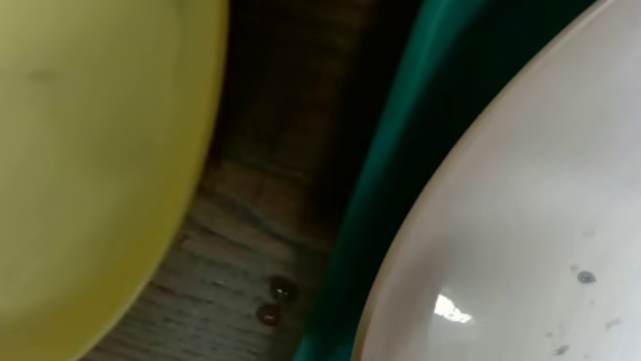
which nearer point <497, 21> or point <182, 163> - point <497, 21>
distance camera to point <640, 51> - 80 millimetres
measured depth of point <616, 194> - 88 millimetres
